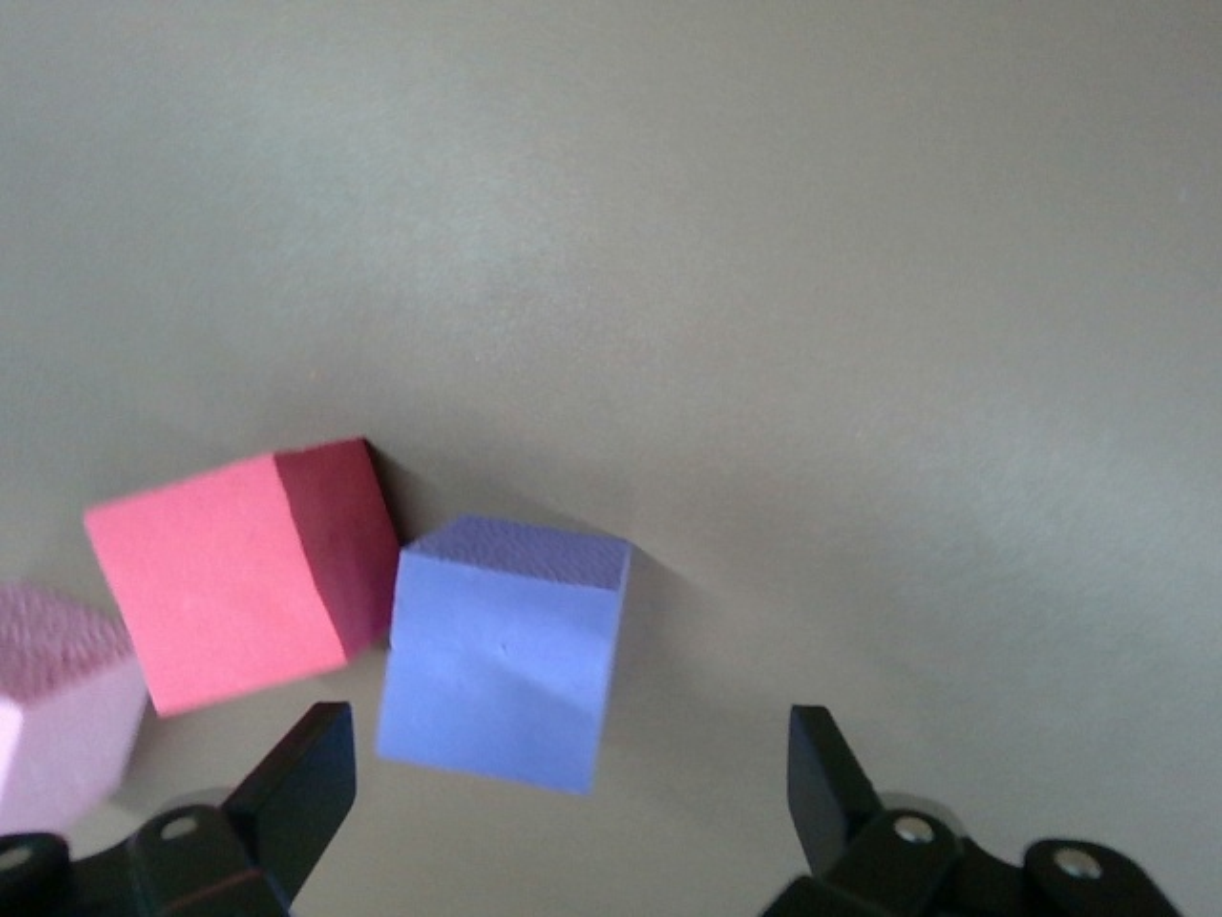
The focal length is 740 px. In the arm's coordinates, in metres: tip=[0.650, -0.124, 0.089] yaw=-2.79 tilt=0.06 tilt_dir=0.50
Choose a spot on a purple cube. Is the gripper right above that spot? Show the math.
Purple cube: at (503, 652)
Spot straight below the gripper: (585, 686)
Offset right in the picture ≈ -0.022 m
Offset up in the picture ≈ 0.009 m
Picture right, in the arm's axes = (cos(yaw), sin(yaw)) = (cos(-2.79), sin(-2.79)) = (-0.939, -0.344)
Picture up, in the arm's axes = (-sin(yaw), cos(yaw)) = (0.344, -0.939)
Move = offset right * picture right + offset up * picture up = -0.022 * (-0.939, -0.344) + 0.009 * (0.344, -0.939) = (0.024, -0.001) m
New position = tip + move = (0.650, -0.124) + (0.024, -0.001) = (0.674, -0.125) m
Length of the move = sqrt(0.024^2 + (-0.001)^2) = 0.024 m
Lined up (within 0.02 m)? 0.024 >= 0.02, so no
